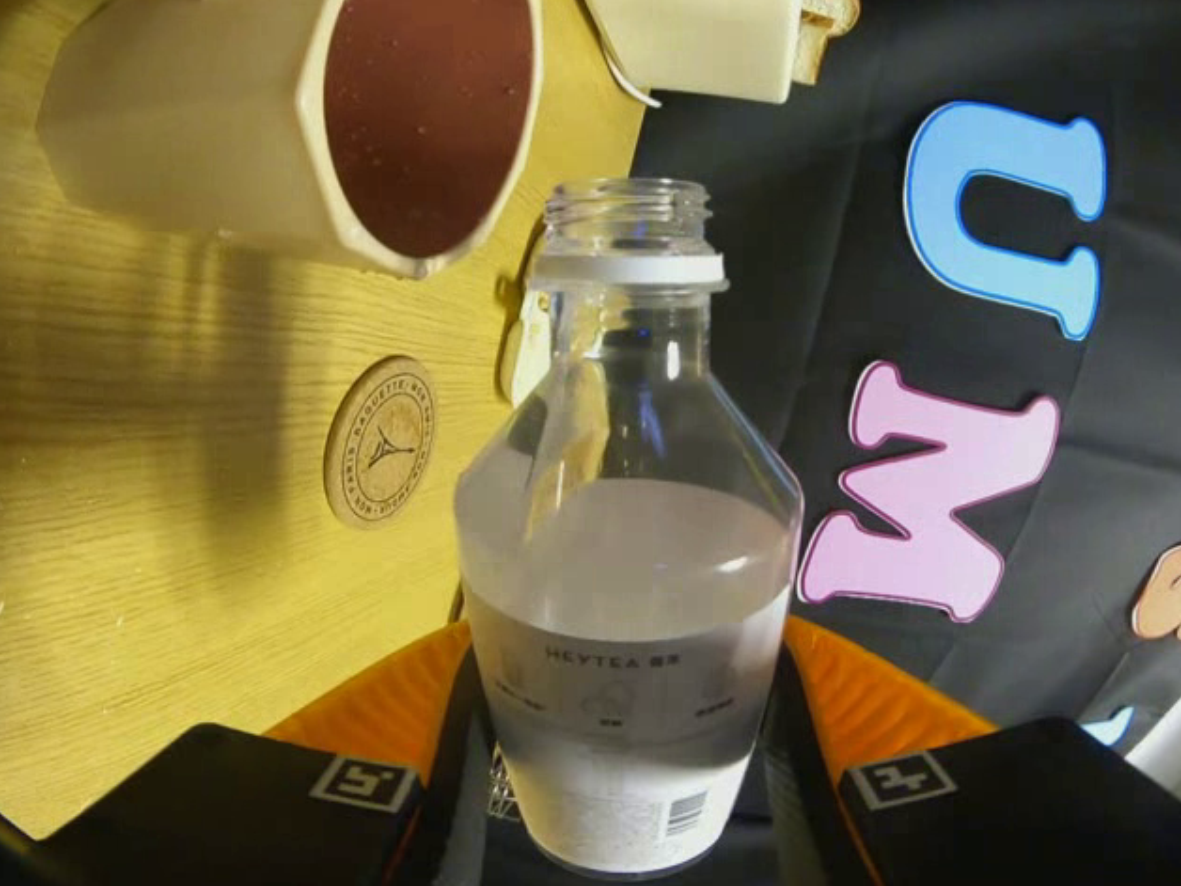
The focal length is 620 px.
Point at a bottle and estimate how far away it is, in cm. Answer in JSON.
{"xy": [627, 493], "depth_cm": 9.3}
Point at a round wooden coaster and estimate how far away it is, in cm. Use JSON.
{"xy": [384, 427], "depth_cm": 25.9}
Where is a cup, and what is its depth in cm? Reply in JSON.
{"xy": [292, 94], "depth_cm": 5.8}
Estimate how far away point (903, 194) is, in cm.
65.1
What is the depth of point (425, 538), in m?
0.32
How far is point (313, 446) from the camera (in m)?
0.22
